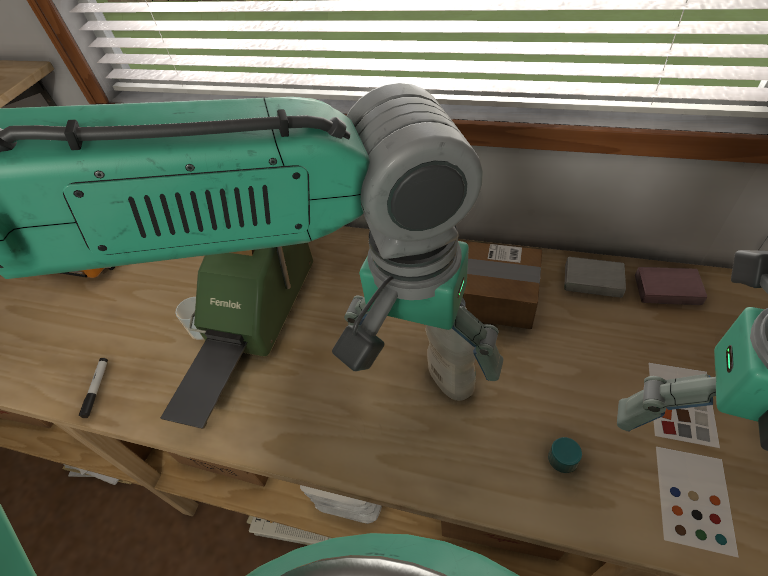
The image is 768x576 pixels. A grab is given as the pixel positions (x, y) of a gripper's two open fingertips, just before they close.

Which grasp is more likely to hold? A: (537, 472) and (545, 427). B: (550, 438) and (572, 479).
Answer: B

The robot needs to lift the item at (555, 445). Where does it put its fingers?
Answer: [[544, 446], [583, 468]]

